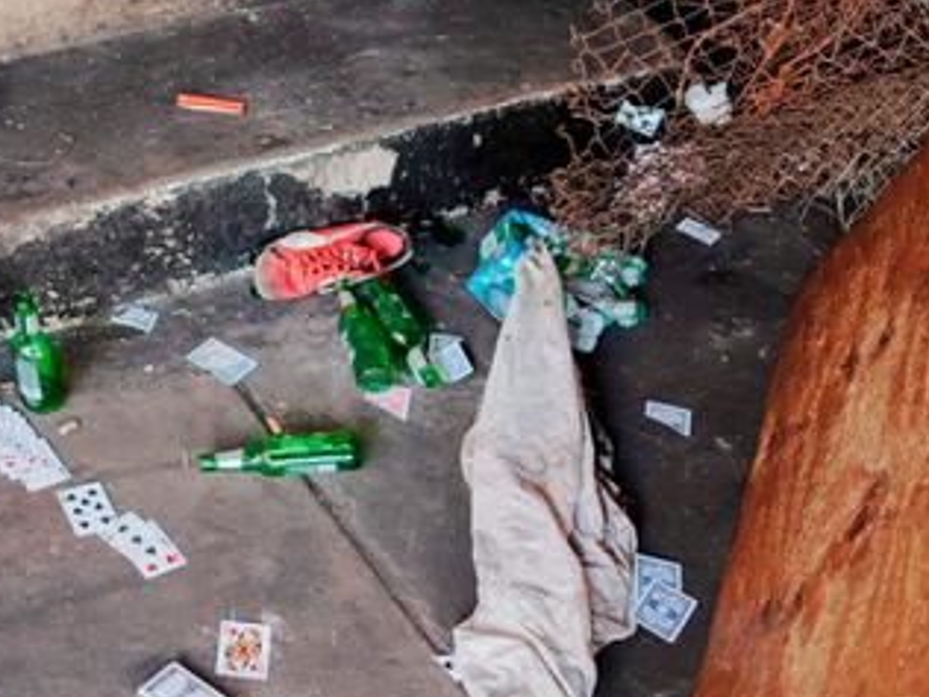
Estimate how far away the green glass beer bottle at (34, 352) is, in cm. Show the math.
Edge pixels: (23, 291), (46, 413)
Physical span: about 34.5 cm
Apparent span = sqrt((46 - 23)^2 + (413 - 291)^2) = 124 px
Focal length: about 1310 px
Depth = focal length * physical span / apparent span = 1310 * 34.5 / 124 = 364.5 cm
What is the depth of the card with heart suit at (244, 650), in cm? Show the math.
Edge pixels: (243, 619), (243, 680)
Physical span: about 14.7 cm
Apparent span = 680 - 619 = 61 px
Depth = focal length * physical span / apparent span = 1310 * 14.7 / 61 = 315.7 cm
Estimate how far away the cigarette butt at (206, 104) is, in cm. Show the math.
Edge pixels: (174, 100), (246, 108)
Physical span: about 22.3 cm
Apparent span = sqrt((246 - 174)^2 + (108 - 100)^2) = 72 px
Depth = focal length * physical span / apparent span = 1310 * 22.3 / 72 = 405.7 cm
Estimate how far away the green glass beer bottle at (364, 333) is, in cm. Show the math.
Edge pixels: (348, 285), (382, 393)
Physical span: about 32.9 cm
Apparent span = sqrt((382 - 348)^2 + (393 - 285)^2) = 113 px
Depth = focal length * physical span / apparent span = 1310 * 32.9 / 113 = 381.4 cm
